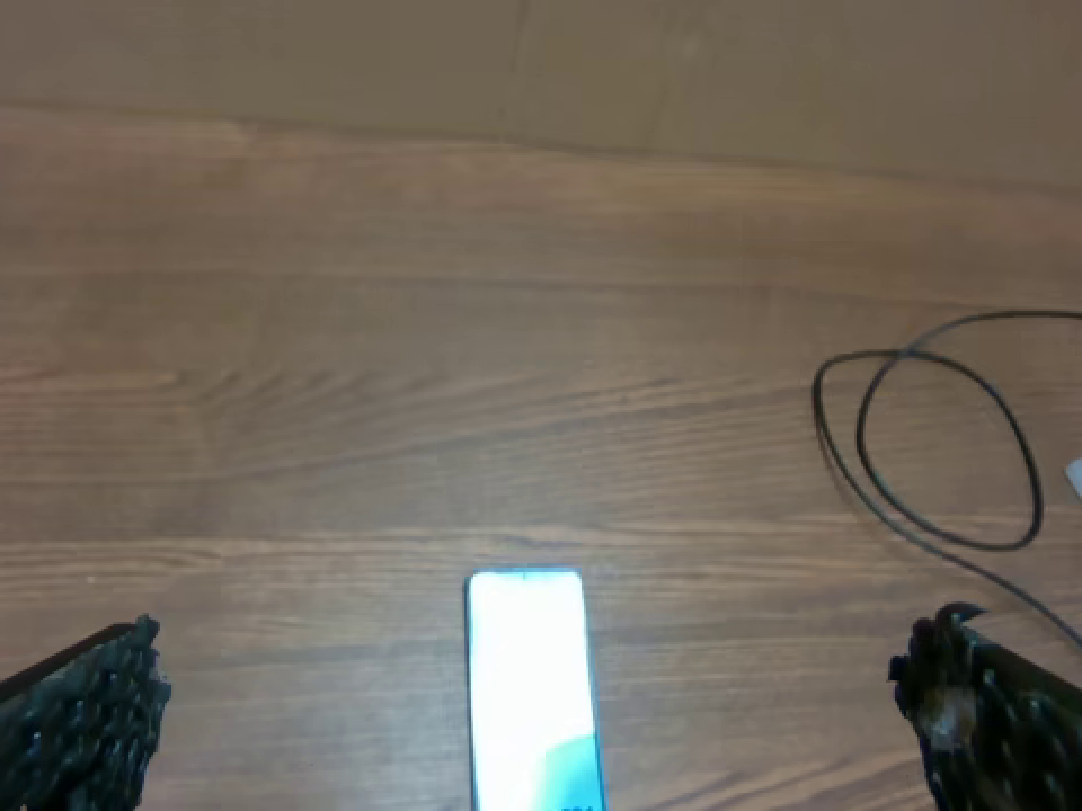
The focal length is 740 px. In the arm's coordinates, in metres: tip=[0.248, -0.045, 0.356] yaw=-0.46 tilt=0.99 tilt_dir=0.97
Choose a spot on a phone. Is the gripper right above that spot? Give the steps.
Phone: at (533, 676)
Going straight down, the gripper lands at: (368, 785)
Offset right in the image: about 0.094 m
Offset up in the image: about 0.061 m
Image right, in the arm's axes = (cos(yaw), sin(yaw)) = (cos(-0.46), sin(-0.46)) = (0.896, -0.444)
Image up, in the arm's axes = (-sin(yaw), cos(yaw)) = (0.444, 0.896)
Move = offset right * image right + offset up * image up = 0.094 * (0.896, -0.444) + 0.061 * (0.444, 0.896) = (0.111, 0.013) m
New position = tip + move = (0.248, -0.045) + (0.111, 0.013) = (0.359, -0.032) m
Length of the move = sqrt(0.111^2 + 0.013^2) = 0.112 m
Lined up (within 0.02 m)? 0.112 >= 0.02, so no
